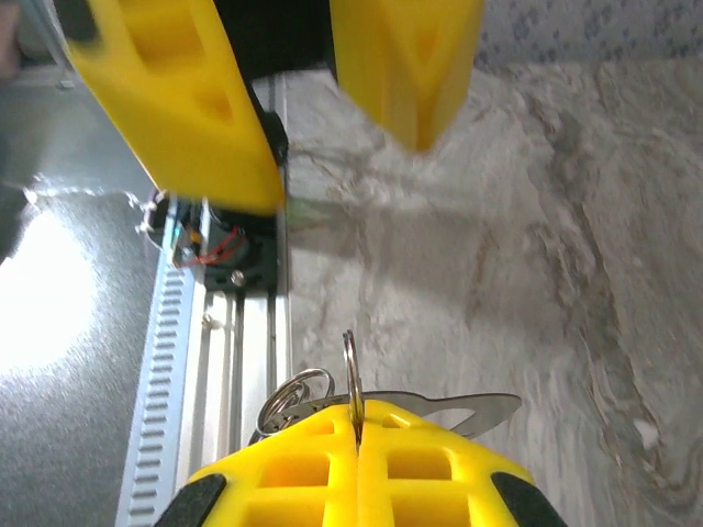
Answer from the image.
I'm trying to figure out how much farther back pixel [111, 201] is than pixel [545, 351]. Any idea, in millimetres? 83 millimetres.
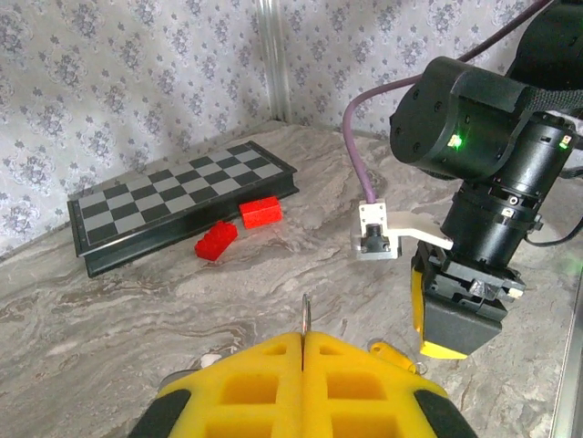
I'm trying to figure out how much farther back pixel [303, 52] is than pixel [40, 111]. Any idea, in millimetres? 310 millimetres.
